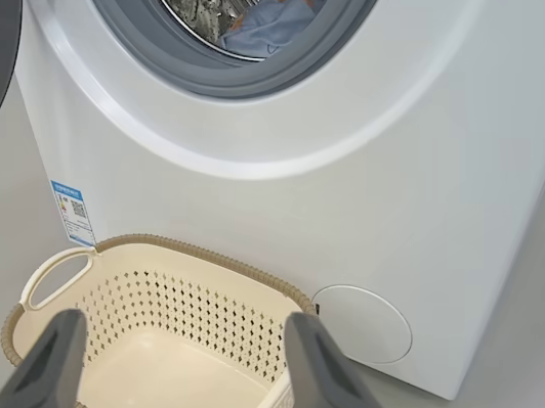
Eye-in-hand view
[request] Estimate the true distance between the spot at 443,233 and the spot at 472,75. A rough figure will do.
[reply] 12 centimetres
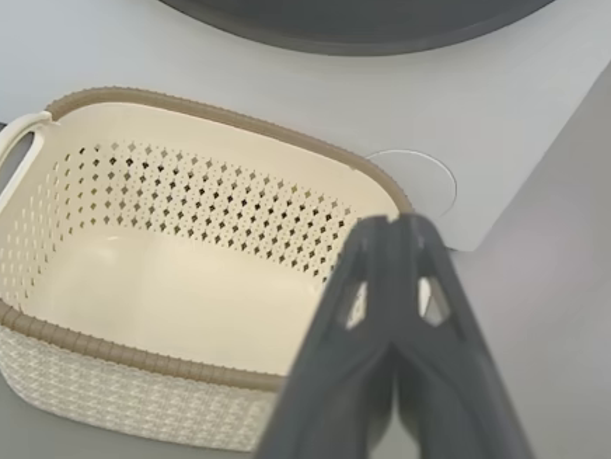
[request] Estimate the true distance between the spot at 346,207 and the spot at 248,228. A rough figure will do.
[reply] 9 centimetres
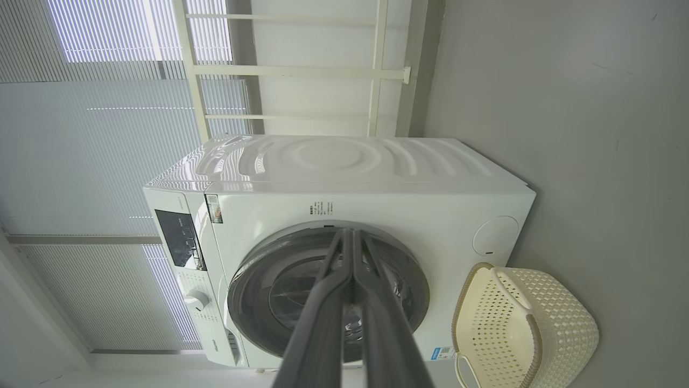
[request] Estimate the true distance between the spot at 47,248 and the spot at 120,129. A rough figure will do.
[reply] 107 centimetres
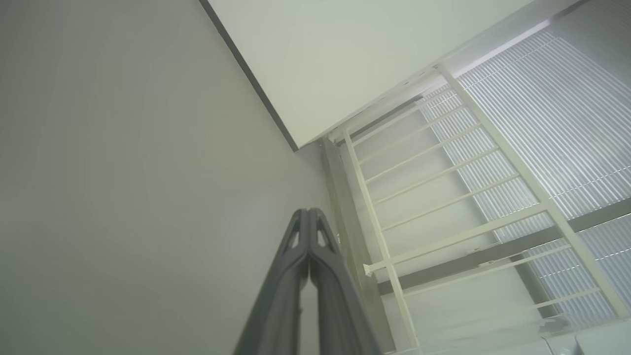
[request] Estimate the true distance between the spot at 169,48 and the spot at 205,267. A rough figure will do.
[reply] 86 centimetres
